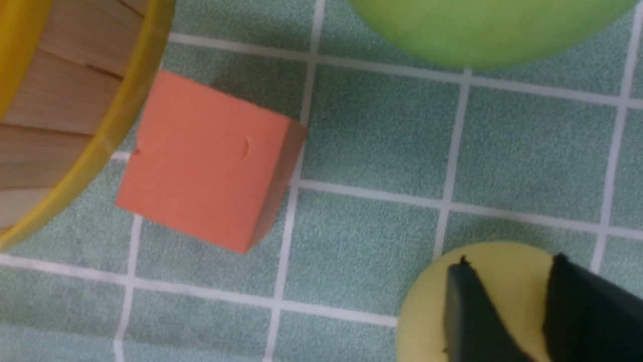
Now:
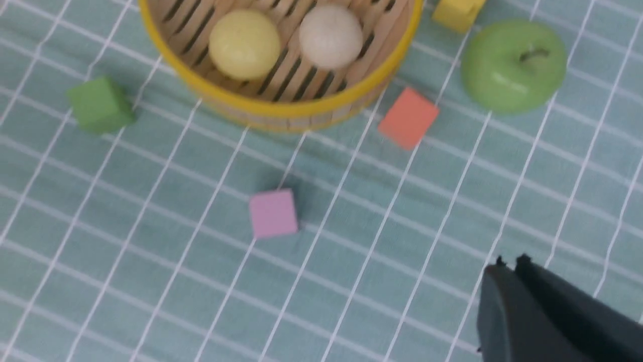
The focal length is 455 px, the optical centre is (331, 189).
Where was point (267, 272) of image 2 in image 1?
out of view
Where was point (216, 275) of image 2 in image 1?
out of view
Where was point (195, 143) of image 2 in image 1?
out of view
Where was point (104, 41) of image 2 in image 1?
out of view
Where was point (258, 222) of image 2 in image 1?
out of view
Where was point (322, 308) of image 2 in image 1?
out of view
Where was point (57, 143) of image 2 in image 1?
out of view
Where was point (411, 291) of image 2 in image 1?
out of view
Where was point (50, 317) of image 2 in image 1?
out of view
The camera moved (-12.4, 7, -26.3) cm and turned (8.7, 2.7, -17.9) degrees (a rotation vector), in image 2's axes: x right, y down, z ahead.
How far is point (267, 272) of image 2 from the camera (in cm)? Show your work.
Match in image 1: out of view, so can't triangulate
Depth ≈ 38.7 cm
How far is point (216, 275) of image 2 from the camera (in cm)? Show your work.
Match in image 1: out of view, so can't triangulate
Depth ≈ 39.5 cm
